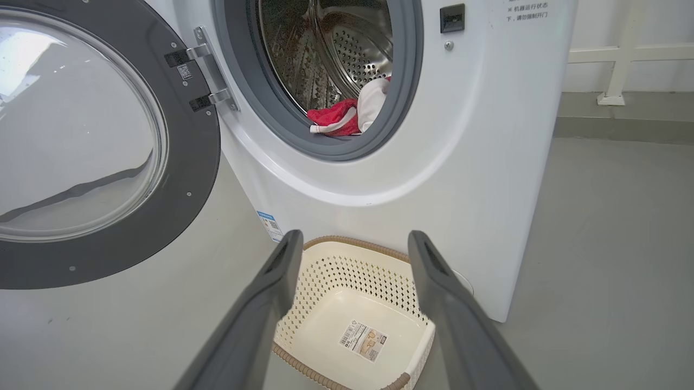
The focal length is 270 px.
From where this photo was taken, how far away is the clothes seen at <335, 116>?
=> around 48.5 centimeters
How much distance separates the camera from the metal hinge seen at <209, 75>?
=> around 46.6 centimeters
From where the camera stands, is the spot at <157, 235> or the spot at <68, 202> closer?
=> the spot at <68, 202>
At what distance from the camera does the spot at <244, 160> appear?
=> around 57.9 centimeters
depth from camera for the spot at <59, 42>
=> around 31.7 centimeters
